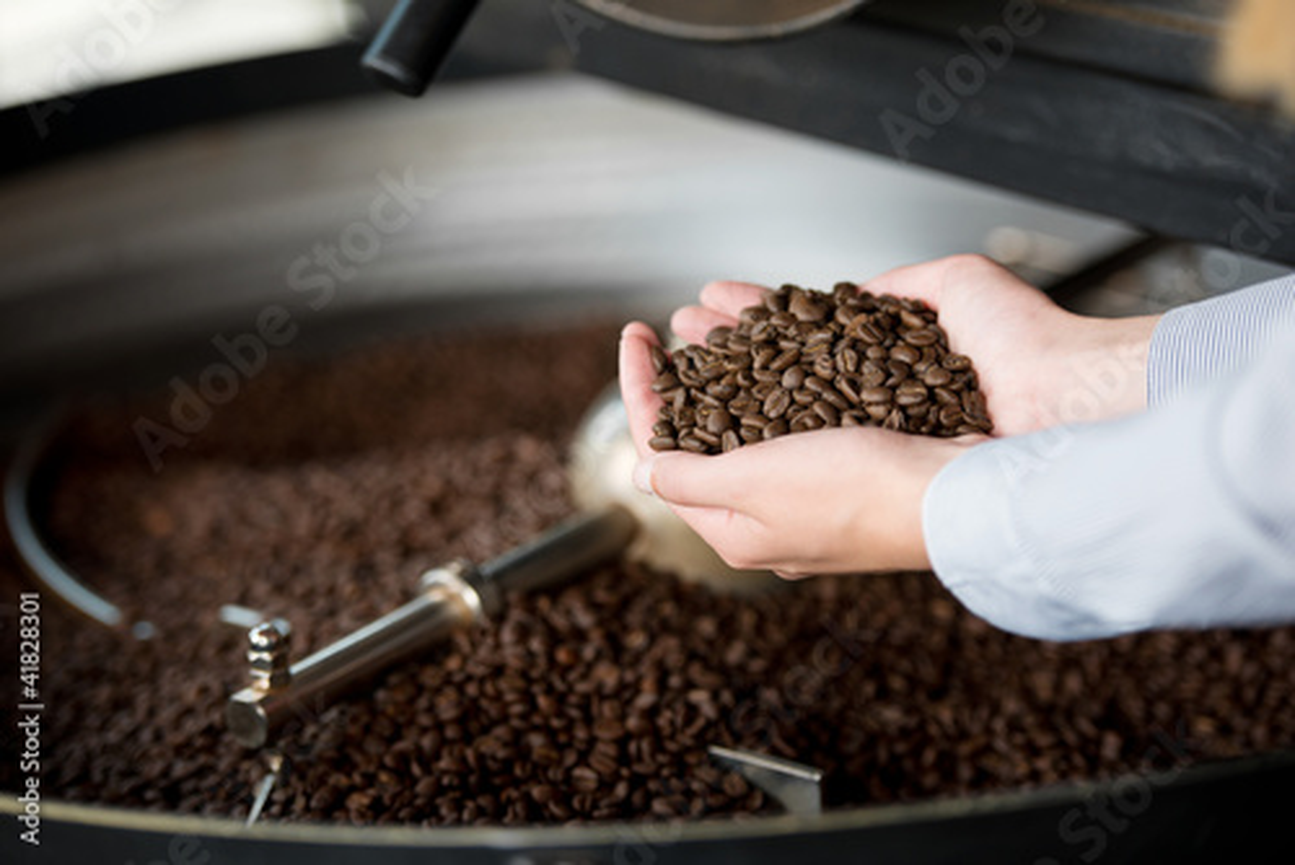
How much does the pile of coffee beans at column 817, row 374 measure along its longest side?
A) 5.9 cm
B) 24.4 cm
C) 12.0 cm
C
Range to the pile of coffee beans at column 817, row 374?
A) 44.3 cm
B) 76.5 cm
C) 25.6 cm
B
